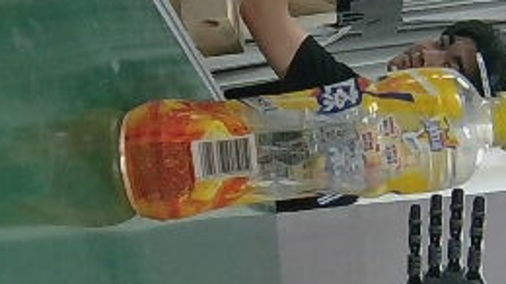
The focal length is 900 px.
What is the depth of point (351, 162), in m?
0.50
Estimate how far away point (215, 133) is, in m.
0.48
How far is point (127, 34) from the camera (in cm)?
52.0
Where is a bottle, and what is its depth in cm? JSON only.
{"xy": [411, 131], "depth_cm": 49.4}
